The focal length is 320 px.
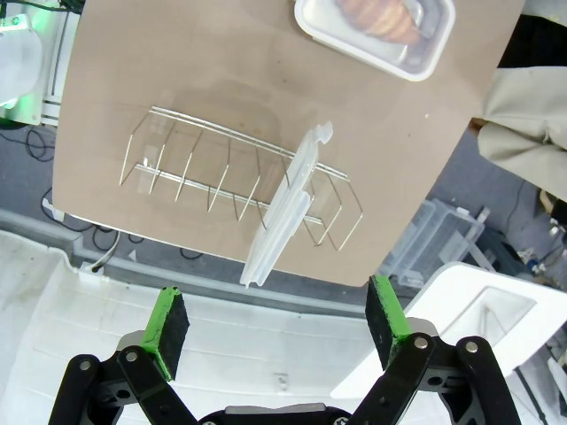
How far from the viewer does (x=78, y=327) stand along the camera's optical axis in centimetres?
119.7

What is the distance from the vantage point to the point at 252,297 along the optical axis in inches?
72.46

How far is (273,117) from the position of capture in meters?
0.422

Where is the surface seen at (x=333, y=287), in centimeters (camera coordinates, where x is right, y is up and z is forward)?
(30.3, -42.2, 194.1)

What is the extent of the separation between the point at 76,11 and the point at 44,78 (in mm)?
138

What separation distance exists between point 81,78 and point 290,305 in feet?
5.753

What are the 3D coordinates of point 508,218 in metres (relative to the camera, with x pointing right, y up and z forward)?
(1.498, 0.001, 1.795)

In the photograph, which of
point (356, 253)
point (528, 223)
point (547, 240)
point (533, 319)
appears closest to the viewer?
point (356, 253)

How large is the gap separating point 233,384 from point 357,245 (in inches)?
43.63

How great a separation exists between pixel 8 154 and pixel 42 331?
2.828 feet

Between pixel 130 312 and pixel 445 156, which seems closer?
pixel 445 156

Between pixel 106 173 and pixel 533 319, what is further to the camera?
pixel 533 319

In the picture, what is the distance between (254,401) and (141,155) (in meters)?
1.271

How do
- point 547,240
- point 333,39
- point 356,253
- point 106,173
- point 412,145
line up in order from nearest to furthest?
point 333,39
point 106,173
point 412,145
point 356,253
point 547,240

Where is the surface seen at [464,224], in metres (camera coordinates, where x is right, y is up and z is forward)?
(1.045, -0.035, 1.677)

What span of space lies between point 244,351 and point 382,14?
1543 millimetres

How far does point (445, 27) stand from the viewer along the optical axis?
322 mm

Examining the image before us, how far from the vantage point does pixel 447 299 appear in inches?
28.57

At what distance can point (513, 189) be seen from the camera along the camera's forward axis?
167.0cm

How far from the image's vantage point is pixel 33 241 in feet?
4.401

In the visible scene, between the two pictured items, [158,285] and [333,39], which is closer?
[333,39]

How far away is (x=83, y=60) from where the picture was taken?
1.088ft

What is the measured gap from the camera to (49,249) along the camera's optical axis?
136.6cm
